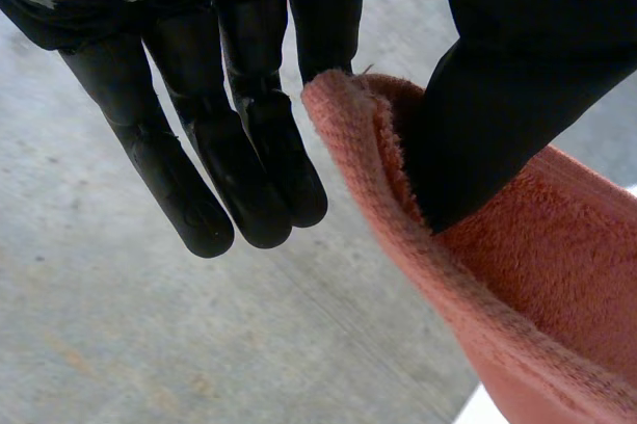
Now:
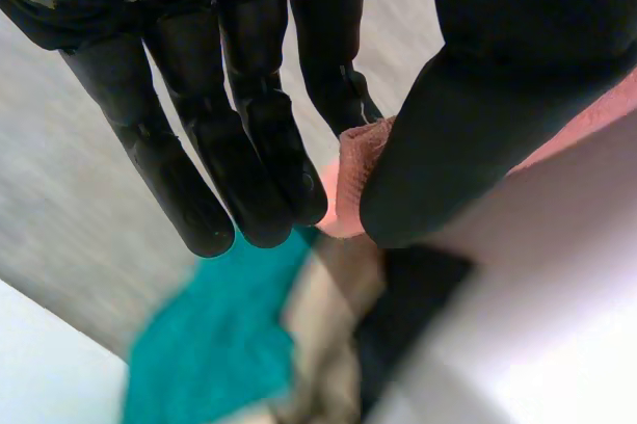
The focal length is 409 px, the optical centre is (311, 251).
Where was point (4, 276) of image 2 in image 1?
out of view
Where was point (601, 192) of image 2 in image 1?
out of view
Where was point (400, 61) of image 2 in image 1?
[446, 370]
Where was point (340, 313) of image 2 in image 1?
out of view
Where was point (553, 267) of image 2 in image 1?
out of view
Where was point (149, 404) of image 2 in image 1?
out of view
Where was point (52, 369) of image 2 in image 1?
out of view
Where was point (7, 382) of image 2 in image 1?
out of view
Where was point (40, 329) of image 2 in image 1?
out of view
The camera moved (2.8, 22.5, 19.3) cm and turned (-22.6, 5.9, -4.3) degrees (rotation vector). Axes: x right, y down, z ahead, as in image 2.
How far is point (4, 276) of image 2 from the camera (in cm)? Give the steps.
Match in image 1: out of view, so can't triangulate
Depth by eye ≈ 54.0 cm
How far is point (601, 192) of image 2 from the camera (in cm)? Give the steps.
Match in image 1: out of view, so can't triangulate
Depth by eye ≈ 28.5 cm
